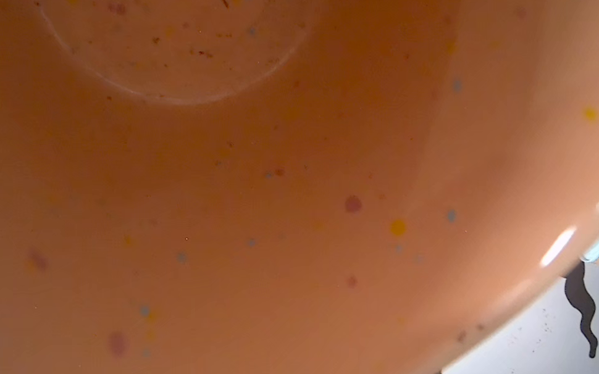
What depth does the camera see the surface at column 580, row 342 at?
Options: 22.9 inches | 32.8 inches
22.9 inches
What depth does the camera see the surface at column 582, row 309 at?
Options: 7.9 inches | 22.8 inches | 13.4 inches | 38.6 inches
22.8 inches
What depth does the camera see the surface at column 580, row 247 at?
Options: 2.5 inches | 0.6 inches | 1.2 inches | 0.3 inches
2.5 inches
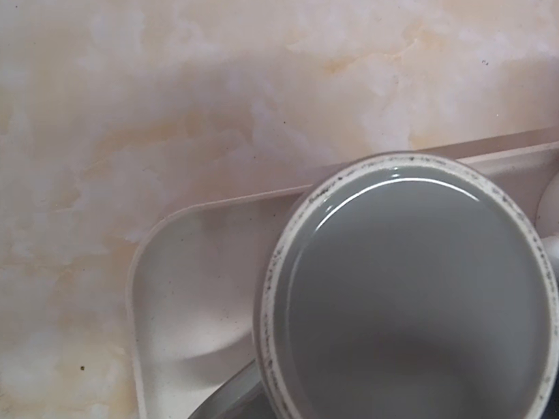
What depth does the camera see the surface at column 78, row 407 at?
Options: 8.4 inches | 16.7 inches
8.4 inches
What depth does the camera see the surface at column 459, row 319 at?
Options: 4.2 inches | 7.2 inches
4.2 inches
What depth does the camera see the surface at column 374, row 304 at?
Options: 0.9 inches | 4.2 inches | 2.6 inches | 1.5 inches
4.2 inches
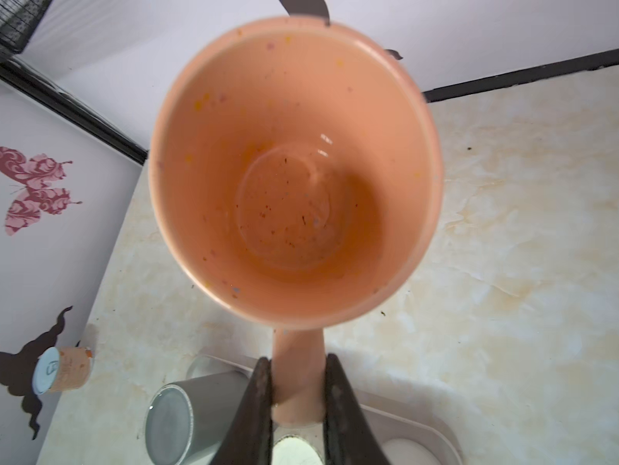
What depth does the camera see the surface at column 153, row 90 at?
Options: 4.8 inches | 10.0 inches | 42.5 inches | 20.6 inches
20.6 inches
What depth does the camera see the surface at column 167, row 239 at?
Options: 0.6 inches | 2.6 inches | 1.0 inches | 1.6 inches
2.6 inches
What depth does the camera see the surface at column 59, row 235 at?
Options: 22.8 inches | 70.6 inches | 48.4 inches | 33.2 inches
22.8 inches
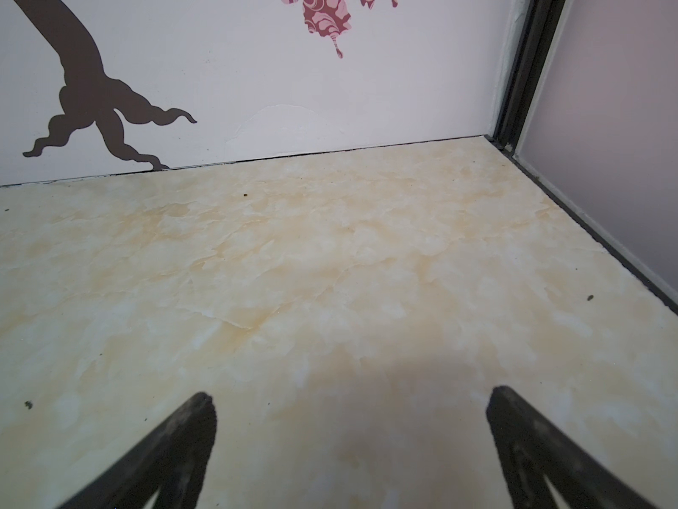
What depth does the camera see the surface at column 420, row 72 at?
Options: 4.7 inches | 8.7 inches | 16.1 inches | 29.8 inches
16.1 inches
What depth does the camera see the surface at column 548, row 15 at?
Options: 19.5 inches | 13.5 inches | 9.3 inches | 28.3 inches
13.5 inches
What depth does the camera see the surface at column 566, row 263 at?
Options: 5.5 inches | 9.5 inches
9.5 inches
